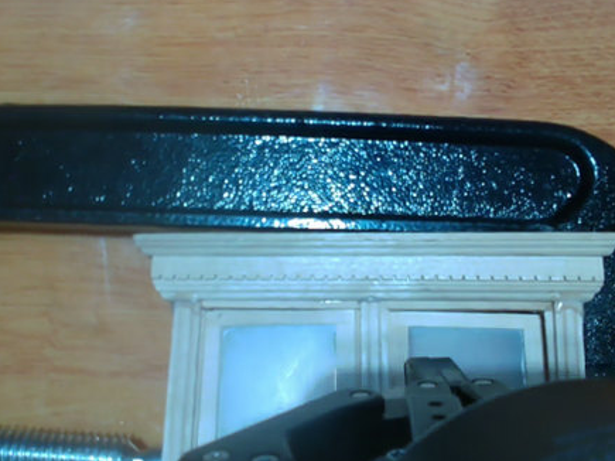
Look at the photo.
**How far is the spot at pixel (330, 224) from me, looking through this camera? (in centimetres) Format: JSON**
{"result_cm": 22.7}

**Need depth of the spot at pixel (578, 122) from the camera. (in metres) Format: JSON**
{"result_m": 0.247}

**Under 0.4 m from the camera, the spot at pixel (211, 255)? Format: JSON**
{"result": true}

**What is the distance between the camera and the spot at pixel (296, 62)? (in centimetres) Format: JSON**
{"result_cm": 25.2}

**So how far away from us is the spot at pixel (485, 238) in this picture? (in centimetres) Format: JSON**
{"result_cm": 21.2}

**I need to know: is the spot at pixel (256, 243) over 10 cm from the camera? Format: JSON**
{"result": true}

